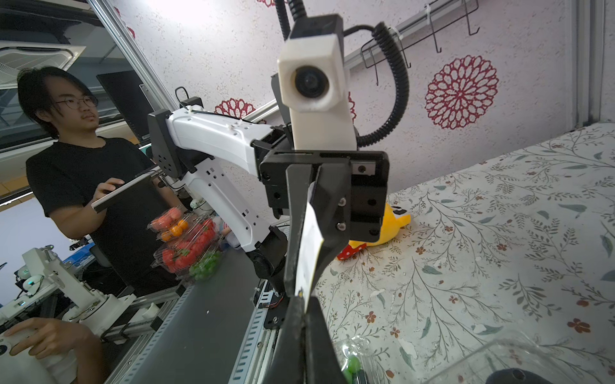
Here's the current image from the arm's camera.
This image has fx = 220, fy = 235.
- L/R offset from the jaws to the yellow duck toy at 396,219: 7.6 inches right
- the yellow duck toy at 396,219 distance to camera: 18.3 inches
